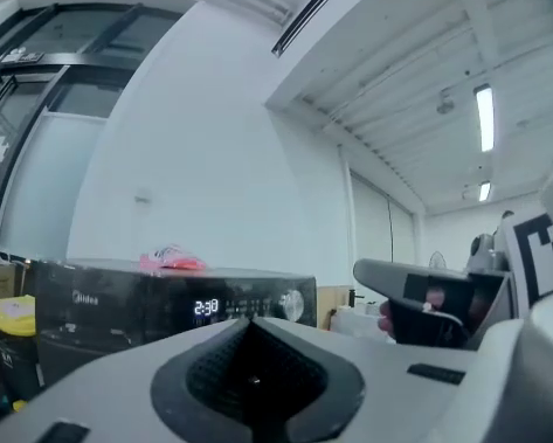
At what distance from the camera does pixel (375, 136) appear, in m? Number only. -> 2.241
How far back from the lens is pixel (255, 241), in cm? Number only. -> 120.0
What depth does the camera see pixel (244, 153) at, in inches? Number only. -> 50.6
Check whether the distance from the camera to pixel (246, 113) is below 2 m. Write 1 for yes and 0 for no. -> 1
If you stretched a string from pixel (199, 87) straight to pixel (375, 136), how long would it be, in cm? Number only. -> 227.1
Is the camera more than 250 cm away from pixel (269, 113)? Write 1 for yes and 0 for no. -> 0
